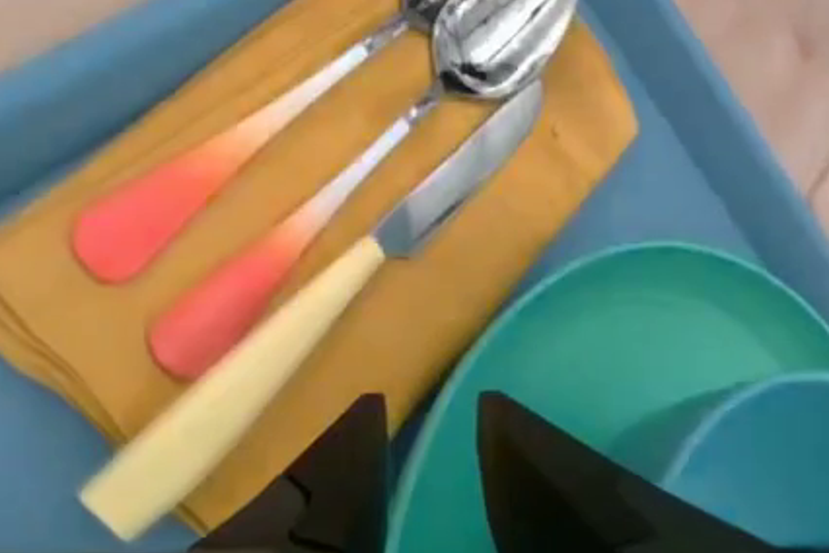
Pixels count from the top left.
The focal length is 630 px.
To protect a centred gripper from the yellow napkin at (65, 324), on which side should a bumper pad go, right or left? -> left
With the gripper at the image centre, which of its sides is more likely to bump the yellow napkin at (65, 324), right or left? -> left
